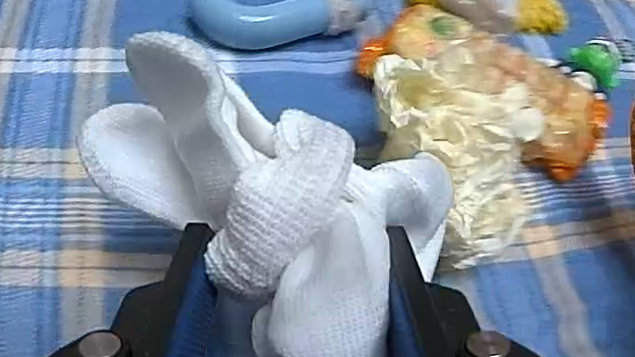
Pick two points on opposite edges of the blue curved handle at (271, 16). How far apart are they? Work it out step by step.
Physical span ~ 7.1 cm
Edge pixels: (187, 14), (364, 20)
Span in the image = sqrt((364 - 187)**2 + (20 - 14)**2) = 177 px
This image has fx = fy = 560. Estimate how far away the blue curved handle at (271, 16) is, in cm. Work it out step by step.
Depth = focal length * physical span / span in the image = 560 * 7.1 / 177 = 22.5 cm
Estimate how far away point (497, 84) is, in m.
0.200
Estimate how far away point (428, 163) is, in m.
0.127
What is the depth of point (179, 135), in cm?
11.1
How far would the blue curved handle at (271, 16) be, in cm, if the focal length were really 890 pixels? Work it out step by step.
Depth = focal length * physical span / span in the image = 890 * 7.1 / 177 = 35.7 cm
